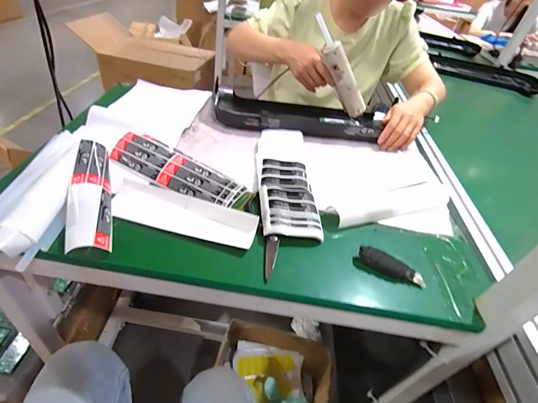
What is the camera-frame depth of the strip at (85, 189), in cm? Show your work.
Opposite edges: (88, 140), (88, 248)
Real span parallel to the image plane ≈ 17.3 cm
Span in the image = 248 - 140 = 108 px
Focal length ≈ 310 px
Depth = focal length · real span / span in the image = 310 · 17.3 / 108 = 49.7 cm
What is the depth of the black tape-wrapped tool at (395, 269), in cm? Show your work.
Opposite edges: (358, 250), (425, 285)
Real span parallel to the image plane ≈ 10.9 cm
Span in the image = √((425 - 358)² + (285 - 250)²) = 76 px
Depth = focal length · real span / span in the image = 310 · 10.9 / 76 = 44.5 cm
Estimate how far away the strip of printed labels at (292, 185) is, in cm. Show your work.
Opposite edges: (280, 130), (293, 237)
Real span parallel to the image plane ≈ 20.7 cm
Span in the image = √((293 - 280)² + (237 - 130)²) = 108 px
Depth = focal length · real span / span in the image = 310 · 20.7 / 108 = 59.4 cm
